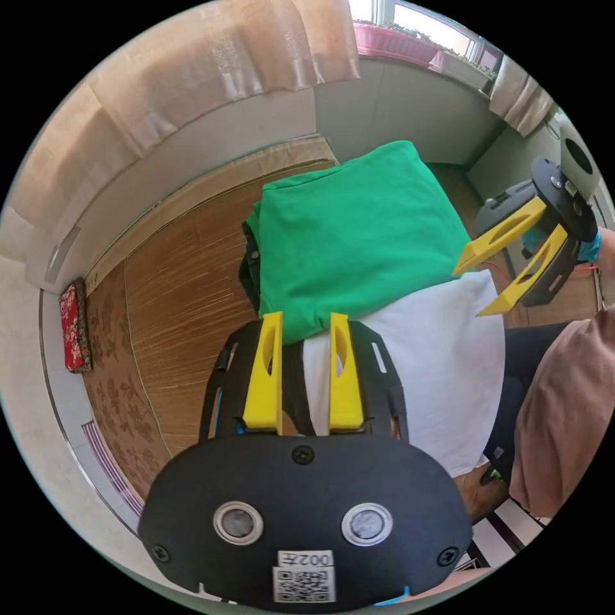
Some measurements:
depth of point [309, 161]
14.1 inches.
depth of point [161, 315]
14.1 inches.
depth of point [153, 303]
14.2 inches.
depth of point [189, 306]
13.9 inches.
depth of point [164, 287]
14.2 inches.
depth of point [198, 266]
14.0 inches.
